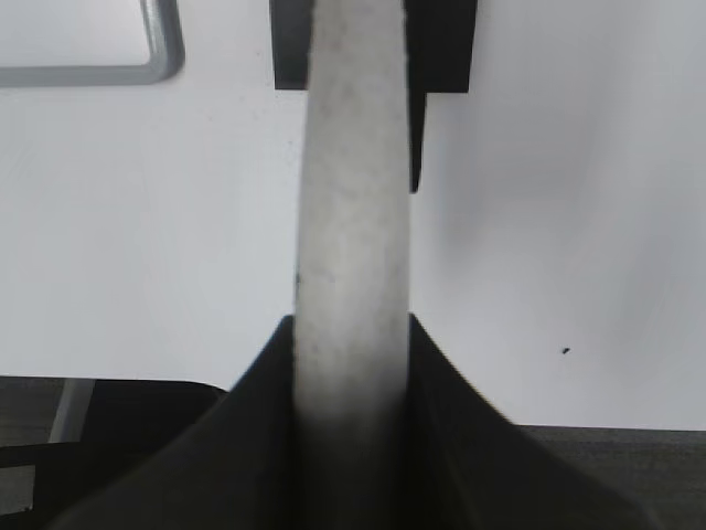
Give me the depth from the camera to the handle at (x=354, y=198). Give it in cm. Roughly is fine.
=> 9 cm
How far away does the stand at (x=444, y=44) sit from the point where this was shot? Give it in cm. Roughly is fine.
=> 21 cm
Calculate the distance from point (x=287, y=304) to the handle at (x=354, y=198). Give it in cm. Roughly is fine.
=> 20 cm
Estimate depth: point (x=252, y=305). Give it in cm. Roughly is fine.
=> 28 cm
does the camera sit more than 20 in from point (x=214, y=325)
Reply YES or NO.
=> NO
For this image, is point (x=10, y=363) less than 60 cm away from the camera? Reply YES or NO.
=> YES
